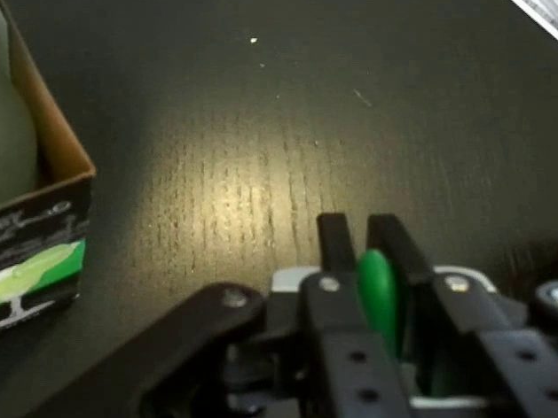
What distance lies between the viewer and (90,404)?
0.308 feet

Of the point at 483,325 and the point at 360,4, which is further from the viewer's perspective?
the point at 360,4

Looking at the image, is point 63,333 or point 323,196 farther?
point 323,196

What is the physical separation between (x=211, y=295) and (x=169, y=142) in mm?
170

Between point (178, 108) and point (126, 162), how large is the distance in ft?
0.121

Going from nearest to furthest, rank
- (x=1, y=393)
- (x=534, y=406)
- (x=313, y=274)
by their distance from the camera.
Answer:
(x=534, y=406) < (x=313, y=274) < (x=1, y=393)

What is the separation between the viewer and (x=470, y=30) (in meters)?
0.367

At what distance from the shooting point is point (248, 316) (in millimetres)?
116

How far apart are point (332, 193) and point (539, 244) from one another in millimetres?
108

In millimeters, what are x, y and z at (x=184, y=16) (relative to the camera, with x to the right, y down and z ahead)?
(-46, -94, 310)

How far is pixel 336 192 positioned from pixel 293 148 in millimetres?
29

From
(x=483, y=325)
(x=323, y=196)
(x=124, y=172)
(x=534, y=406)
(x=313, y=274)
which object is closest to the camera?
(x=534, y=406)

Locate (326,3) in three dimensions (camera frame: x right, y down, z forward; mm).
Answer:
(25, -109, 341)

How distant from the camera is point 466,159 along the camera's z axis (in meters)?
0.330

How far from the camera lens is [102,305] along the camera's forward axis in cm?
24.7

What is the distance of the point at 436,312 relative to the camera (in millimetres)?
123

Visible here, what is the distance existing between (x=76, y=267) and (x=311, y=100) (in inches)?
6.06

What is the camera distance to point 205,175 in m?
0.281

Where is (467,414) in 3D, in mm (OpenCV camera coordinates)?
(27, 30, 98)

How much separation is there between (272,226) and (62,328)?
0.315ft

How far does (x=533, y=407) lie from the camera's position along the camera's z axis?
0.089 meters

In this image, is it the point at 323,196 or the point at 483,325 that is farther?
the point at 323,196

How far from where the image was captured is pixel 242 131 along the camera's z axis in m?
0.296
